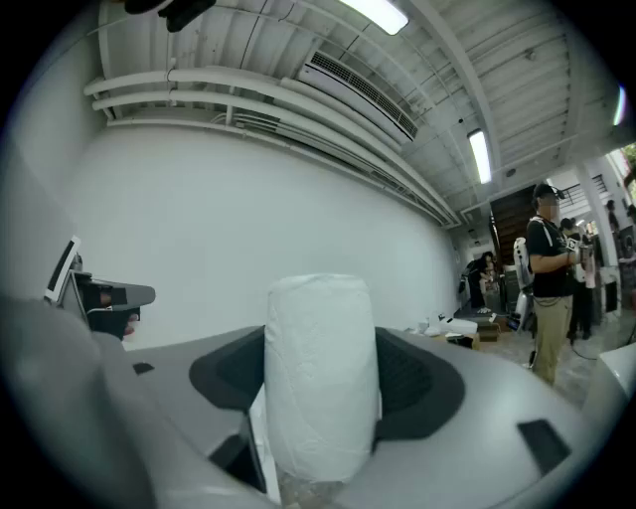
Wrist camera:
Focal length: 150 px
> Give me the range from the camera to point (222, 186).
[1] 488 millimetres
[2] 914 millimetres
[2]
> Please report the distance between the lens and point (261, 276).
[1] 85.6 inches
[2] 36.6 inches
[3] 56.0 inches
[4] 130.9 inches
[2]
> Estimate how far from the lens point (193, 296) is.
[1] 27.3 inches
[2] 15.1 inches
[1]
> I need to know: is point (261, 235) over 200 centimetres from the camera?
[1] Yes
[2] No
[2]
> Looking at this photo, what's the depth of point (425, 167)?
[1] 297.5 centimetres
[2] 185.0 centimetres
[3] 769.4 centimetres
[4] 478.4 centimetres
[2]
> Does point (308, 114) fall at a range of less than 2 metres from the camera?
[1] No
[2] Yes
[2]
